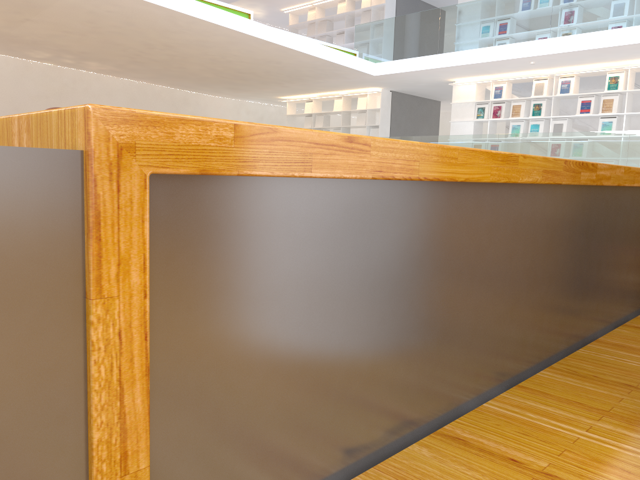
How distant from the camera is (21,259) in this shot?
0.39 metres

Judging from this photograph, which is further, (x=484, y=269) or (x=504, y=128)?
(x=504, y=128)

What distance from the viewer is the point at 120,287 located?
1.42ft

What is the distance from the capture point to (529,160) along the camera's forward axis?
3.10 ft

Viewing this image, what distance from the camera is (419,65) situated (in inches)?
363

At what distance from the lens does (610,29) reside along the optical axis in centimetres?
730

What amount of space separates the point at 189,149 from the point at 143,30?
29.0ft

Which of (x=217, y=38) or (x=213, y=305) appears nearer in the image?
(x=213, y=305)

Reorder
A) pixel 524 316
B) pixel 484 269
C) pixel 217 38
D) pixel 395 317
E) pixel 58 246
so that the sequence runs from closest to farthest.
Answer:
pixel 58 246 < pixel 395 317 < pixel 484 269 < pixel 524 316 < pixel 217 38

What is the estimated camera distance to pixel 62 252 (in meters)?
0.41

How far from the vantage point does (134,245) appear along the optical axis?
437 mm

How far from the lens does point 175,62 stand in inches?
401

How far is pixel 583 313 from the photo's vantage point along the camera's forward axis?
1.26 metres

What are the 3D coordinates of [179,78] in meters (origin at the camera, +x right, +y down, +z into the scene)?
(-2.91, -3.35, 11.50)

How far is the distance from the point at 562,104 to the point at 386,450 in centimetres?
1163

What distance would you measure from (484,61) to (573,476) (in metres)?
8.58

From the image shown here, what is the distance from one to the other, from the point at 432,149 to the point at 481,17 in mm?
8791

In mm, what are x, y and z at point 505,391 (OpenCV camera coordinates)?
(332, 272, 994)

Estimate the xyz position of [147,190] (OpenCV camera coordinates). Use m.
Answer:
(-0.14, -0.04, 0.44)

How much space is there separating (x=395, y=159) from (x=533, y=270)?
493mm

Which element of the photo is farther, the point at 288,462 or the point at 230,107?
the point at 230,107

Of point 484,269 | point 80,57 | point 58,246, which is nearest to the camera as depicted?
point 58,246

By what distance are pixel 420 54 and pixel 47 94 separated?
7029 millimetres
